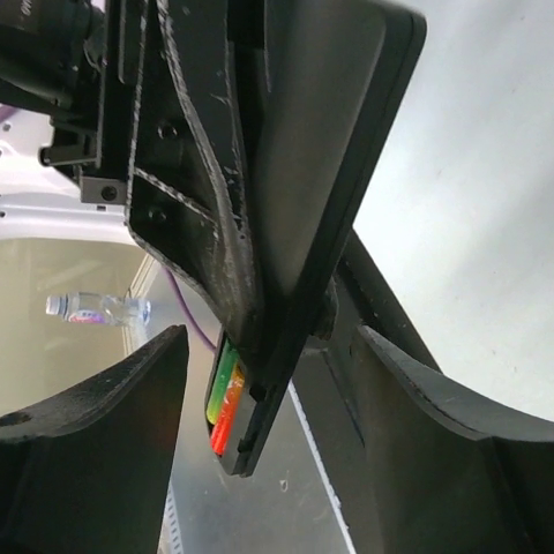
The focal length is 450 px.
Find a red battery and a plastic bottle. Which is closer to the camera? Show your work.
Red battery: at (226, 419), depth ≈ 15.5 cm
Plastic bottle: at (98, 308), depth ≈ 81.9 cm
Compare the depths: 15.5 < 81.9
Answer: red battery
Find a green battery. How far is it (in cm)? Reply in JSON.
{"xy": [229, 372], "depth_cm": 15.1}
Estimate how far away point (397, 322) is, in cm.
39.9
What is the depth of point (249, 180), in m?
0.121
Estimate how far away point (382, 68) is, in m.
0.077
